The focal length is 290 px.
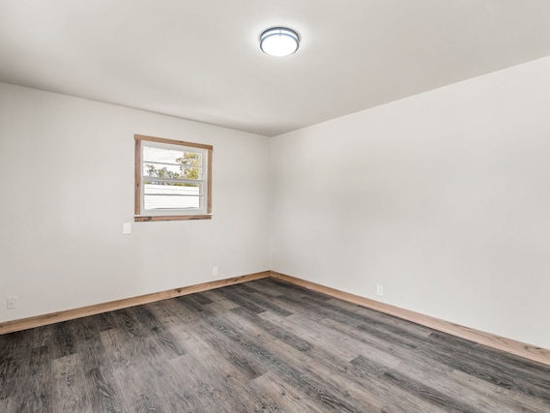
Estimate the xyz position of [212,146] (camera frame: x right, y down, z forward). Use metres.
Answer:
(-1.01, -0.95, 4.56)

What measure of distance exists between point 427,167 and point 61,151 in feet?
13.6

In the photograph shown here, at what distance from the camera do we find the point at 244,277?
4.99 meters

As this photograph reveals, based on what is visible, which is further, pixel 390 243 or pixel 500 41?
pixel 390 243

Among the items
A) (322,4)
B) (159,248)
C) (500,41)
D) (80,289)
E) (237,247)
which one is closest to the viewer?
(322,4)

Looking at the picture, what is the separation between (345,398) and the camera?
1992 mm

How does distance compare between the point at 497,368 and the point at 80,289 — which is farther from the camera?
the point at 80,289

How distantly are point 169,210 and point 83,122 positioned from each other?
4.92ft

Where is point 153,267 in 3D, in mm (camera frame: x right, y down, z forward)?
(-1683, 841, 3927)

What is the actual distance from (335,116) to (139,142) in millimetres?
2745

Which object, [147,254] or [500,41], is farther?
[147,254]

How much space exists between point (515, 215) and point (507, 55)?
4.52 ft

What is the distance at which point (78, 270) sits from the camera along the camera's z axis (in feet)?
11.0

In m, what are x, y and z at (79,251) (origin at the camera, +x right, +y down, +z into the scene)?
(-2.31, 0.54, 3.35)

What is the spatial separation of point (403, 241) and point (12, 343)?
13.7 ft

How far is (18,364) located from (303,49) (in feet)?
11.5

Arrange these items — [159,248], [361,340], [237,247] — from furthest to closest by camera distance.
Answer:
1. [237,247]
2. [159,248]
3. [361,340]

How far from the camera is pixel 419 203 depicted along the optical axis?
3.29 m

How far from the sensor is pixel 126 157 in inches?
145

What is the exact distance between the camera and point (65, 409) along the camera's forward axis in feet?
6.09

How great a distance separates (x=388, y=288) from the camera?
11.7 ft

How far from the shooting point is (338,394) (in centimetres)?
203

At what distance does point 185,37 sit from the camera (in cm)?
215
